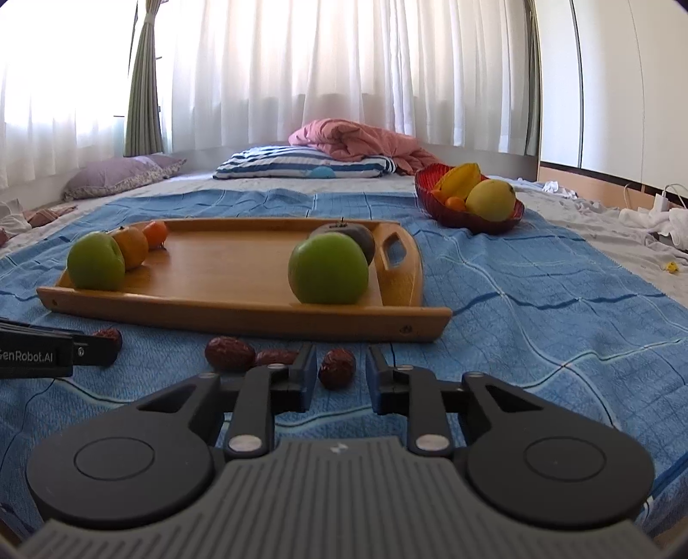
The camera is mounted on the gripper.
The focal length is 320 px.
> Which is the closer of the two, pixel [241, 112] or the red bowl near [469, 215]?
the red bowl near [469, 215]
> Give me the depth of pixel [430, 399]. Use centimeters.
about 7.4 centimeters
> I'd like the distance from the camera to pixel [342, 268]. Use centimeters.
about 21.7 centimeters
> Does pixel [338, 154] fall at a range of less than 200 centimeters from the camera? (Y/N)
Y
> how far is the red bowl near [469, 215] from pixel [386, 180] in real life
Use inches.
about 26.4 inches
